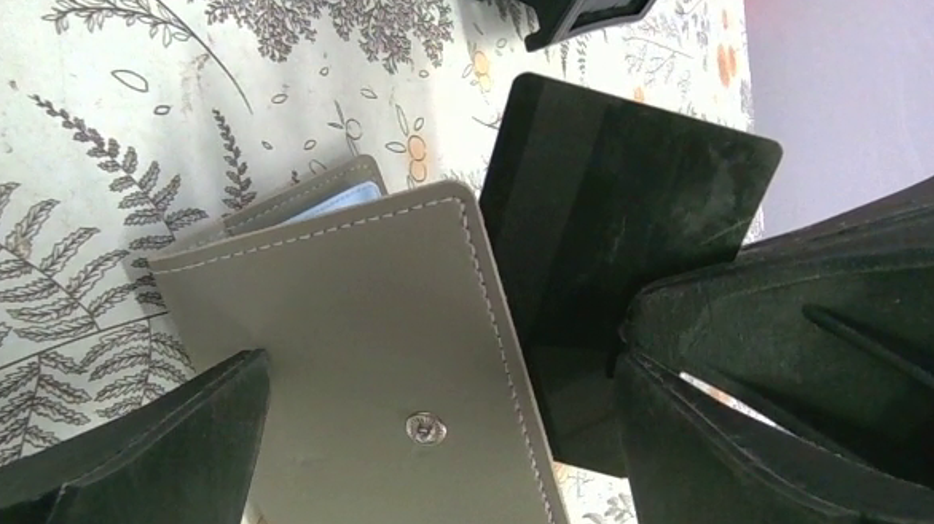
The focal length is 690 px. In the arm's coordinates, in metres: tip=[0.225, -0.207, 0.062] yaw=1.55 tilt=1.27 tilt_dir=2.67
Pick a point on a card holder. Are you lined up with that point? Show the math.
Card holder: at (405, 488)
Spot straight below the gripper: (443, 362)
Error right in the picture ≈ 0.004 m
Error up in the picture ≈ -0.028 m
Picture right, in the arm's axes = (cos(yaw), sin(yaw)) = (cos(1.55), sin(1.55)) = (0.021, 1.000)
Picture up, in the arm's axes = (-sin(yaw), cos(yaw)) = (-1.000, 0.021)
Move = error right × picture right + error up × picture up = 0.004 × (0.021, 1.000) + (-0.028) × (-1.000, 0.021) = (0.028, 0.003) m
Goal = tip + move = (0.225, -0.207) + (0.028, 0.003) = (0.253, -0.204) m
Distance to move = √(0.028² + 0.003²) = 0.028 m
Lined up (within 0.02 m)? 0.028 ≥ 0.02, so no
